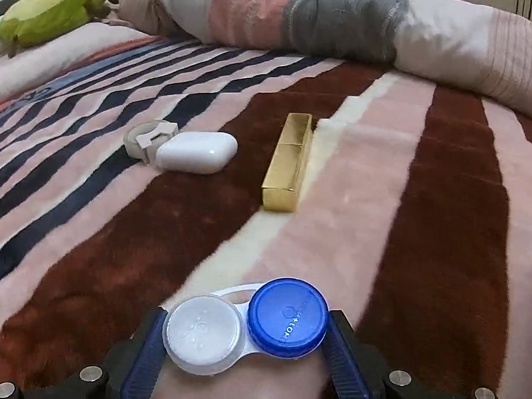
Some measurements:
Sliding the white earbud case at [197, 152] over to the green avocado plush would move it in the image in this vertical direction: up.
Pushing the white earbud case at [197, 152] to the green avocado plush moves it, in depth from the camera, farther
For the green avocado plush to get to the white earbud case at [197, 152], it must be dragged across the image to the right.
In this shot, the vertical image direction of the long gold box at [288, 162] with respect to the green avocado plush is down.
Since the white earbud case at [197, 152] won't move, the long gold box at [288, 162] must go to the left in the image to meet it.
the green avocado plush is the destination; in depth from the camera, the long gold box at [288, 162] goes farther
